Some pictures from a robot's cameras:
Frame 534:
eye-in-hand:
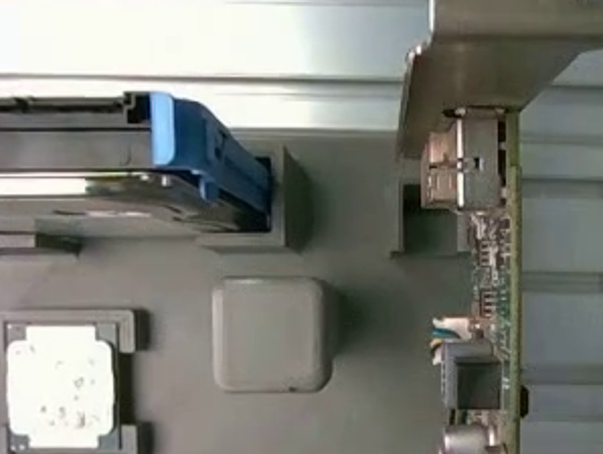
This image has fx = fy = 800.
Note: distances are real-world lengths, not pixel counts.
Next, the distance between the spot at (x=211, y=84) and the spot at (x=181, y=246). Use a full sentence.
A string stretched from the spot at (x=211, y=84) to the spot at (x=181, y=246) would measure 2.8 inches.
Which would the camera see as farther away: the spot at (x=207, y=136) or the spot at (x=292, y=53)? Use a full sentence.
From the camera's viewpoint, the farther of the spot at (x=207, y=136) and the spot at (x=292, y=53) is the spot at (x=292, y=53).
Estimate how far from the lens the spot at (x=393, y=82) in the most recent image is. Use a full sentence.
Looking through the camera, the spot at (x=393, y=82) in the most recent image is about 13.7 inches away.
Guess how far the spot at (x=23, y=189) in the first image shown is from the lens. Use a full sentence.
The z-distance from the camera to the spot at (x=23, y=189) in the first image shown is 8.0 inches.
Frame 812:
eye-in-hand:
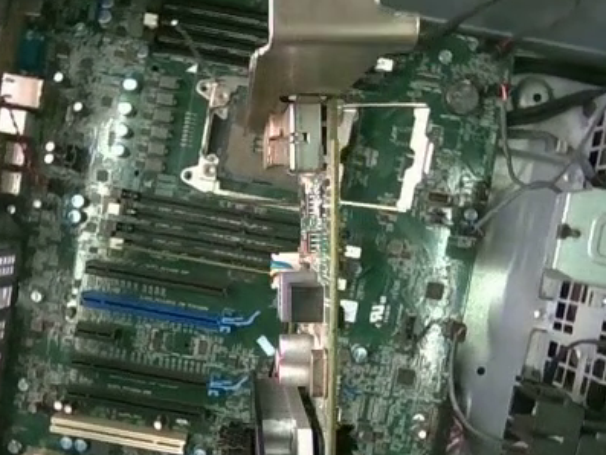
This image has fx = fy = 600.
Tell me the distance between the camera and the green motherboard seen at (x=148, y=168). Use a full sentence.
Seen from the camera, the green motherboard seen at (x=148, y=168) lies at a depth of 14.7 inches.
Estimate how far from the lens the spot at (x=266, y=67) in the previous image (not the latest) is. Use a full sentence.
Relative to the camera, the spot at (x=266, y=67) in the previous image (not the latest) sits at a depth of 14.0 inches.
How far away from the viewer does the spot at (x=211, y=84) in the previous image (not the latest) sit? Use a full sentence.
The depth at the spot at (x=211, y=84) in the previous image (not the latest) is 14.1 inches.
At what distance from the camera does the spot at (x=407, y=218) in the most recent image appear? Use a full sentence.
The spot at (x=407, y=218) in the most recent image lies at roughly 15.4 inches from the camera.
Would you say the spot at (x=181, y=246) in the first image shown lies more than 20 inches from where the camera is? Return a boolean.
false
